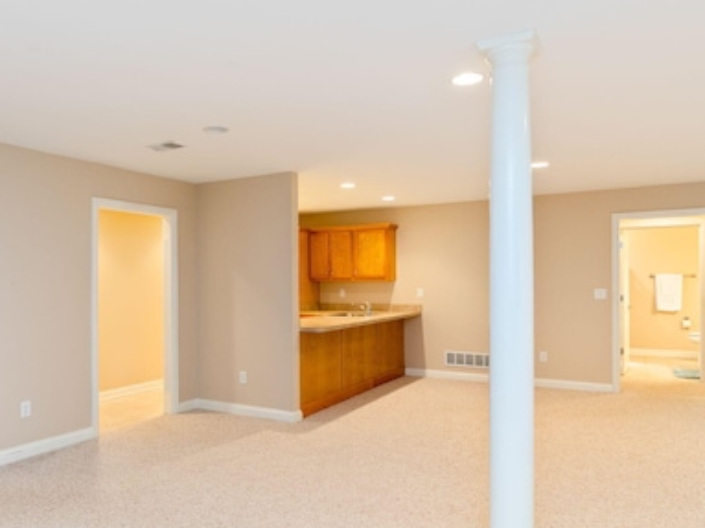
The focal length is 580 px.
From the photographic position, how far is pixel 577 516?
3.37 m

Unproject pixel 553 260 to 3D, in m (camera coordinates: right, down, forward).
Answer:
(2.30, -0.05, 7.10)

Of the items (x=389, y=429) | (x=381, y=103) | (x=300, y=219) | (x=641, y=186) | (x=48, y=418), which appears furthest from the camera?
(x=300, y=219)

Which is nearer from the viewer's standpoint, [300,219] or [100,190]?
[100,190]

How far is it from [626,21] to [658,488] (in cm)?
286

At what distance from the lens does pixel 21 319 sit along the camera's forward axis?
4066 millimetres

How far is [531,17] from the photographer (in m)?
2.31

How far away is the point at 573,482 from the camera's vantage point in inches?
153

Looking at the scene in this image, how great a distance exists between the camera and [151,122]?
3531 mm

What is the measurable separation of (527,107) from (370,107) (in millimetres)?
1167

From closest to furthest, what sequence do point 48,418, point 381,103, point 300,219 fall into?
point 381,103
point 48,418
point 300,219

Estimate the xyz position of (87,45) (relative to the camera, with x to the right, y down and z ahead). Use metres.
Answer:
(-1.11, -0.92, 2.34)

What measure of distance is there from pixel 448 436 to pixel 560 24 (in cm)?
343

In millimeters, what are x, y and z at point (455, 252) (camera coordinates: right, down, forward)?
(1283, -143, 7635)

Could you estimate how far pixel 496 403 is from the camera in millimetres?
2527

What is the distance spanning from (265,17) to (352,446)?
335cm

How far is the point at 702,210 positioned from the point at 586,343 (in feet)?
5.91

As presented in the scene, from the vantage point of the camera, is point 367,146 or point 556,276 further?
point 556,276

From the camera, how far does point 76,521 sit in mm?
3025

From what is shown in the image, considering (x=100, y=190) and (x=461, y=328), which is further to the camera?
(x=461, y=328)

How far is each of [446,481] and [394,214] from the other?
183 inches

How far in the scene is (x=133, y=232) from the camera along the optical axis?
6.50 m

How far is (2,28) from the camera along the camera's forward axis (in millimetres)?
2138
